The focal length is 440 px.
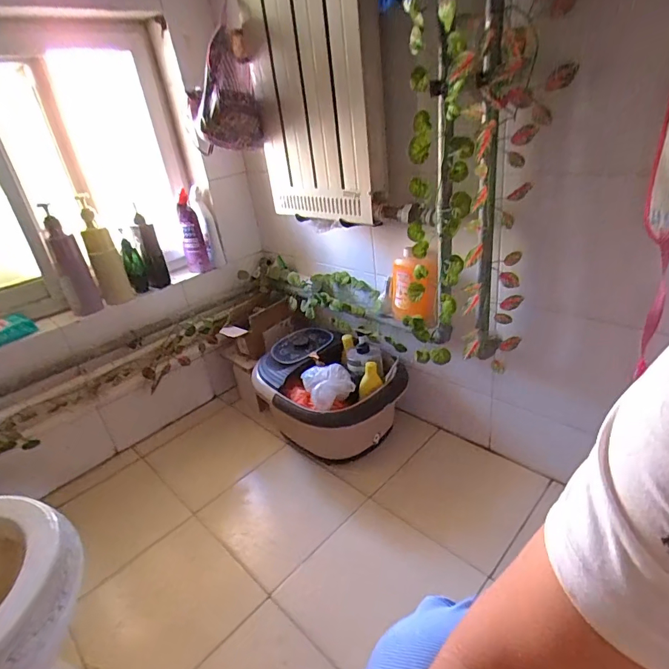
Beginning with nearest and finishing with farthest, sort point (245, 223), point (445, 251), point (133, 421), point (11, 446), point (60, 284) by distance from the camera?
point (445, 251)
point (11, 446)
point (60, 284)
point (133, 421)
point (245, 223)

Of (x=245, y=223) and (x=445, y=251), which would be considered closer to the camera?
(x=445, y=251)

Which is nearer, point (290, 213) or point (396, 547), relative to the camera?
point (396, 547)

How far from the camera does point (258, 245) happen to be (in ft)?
5.026

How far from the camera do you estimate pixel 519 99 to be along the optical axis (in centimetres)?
66.8

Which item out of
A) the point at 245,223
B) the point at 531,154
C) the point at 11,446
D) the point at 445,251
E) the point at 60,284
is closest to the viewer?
the point at 531,154

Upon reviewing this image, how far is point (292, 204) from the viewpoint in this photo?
43.69 inches

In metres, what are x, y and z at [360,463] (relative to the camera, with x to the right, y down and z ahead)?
(0.067, 0.329, 1.114)

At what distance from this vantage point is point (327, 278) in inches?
49.57

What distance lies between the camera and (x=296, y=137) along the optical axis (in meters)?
1.054

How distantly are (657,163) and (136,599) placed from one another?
1.202 m

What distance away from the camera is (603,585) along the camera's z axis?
0.661 ft

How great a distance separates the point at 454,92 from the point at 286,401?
729mm

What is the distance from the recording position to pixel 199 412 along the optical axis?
1.346m

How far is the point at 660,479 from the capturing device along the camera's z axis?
0.184 metres

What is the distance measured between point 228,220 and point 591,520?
1.398 metres

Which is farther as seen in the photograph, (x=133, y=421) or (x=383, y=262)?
(x=133, y=421)

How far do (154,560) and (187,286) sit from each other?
2.396 feet

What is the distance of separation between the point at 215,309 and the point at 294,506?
0.627m

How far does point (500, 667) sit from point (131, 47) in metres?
1.432

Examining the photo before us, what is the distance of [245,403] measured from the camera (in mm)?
1434

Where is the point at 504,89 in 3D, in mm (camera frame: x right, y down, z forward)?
(266, -383, 681)

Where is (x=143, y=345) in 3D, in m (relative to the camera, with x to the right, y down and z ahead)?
(-0.516, 0.030, 1.180)
